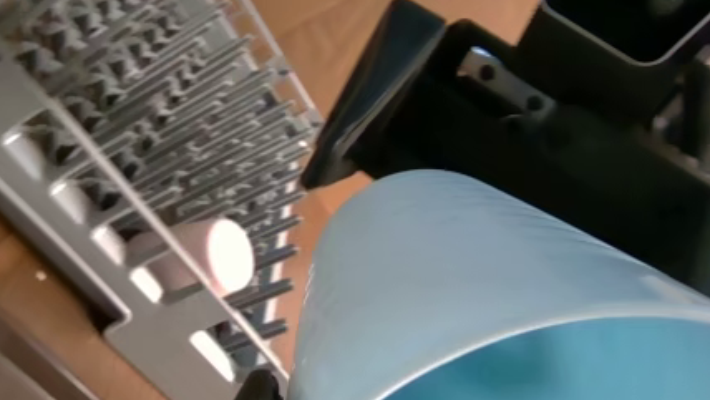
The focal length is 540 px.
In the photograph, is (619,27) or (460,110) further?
(460,110)

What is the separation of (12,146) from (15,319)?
0.105 m

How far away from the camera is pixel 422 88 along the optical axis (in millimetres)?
201

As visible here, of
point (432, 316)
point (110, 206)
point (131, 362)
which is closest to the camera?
point (432, 316)

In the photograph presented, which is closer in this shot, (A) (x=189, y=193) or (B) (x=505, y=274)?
(B) (x=505, y=274)

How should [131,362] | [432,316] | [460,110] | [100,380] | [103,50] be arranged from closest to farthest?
[432,316] → [460,110] → [100,380] → [131,362] → [103,50]

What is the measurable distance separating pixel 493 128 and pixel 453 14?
689 millimetres

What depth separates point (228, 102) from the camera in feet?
2.243

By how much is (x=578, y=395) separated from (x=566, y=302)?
0.062 meters

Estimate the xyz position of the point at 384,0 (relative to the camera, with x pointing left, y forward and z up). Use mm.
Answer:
(-40, 816, 297)

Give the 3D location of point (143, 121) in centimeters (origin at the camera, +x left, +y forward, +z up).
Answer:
(20.8, 50.8, 7.7)

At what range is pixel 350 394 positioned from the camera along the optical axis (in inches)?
2.48

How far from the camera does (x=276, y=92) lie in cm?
80.0

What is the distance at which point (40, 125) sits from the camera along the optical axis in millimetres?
314

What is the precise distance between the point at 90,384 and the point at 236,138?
361 mm

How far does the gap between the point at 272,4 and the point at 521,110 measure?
2.305 feet

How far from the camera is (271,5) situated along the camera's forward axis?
81.8cm

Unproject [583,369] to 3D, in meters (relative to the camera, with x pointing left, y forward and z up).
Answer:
(-0.044, 0.112, -0.033)

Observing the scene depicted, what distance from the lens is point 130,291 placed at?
36.1 cm

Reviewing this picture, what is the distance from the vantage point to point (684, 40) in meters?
0.167

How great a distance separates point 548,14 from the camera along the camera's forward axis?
0.177 metres

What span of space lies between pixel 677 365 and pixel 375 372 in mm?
62

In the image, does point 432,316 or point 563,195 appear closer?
point 432,316
